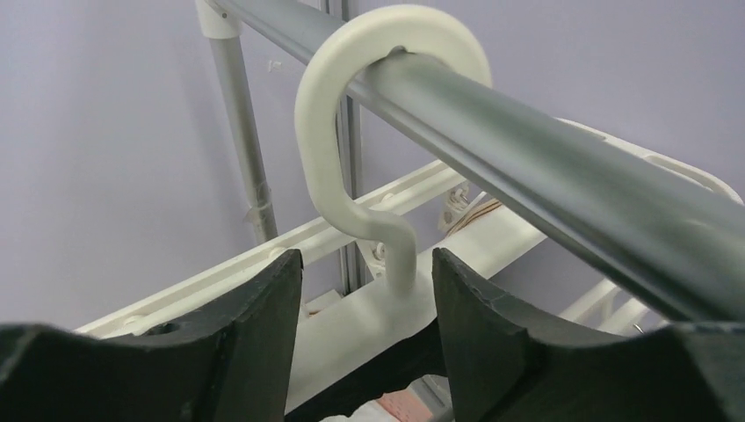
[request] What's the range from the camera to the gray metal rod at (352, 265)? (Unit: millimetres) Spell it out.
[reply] six hundred ninety millimetres
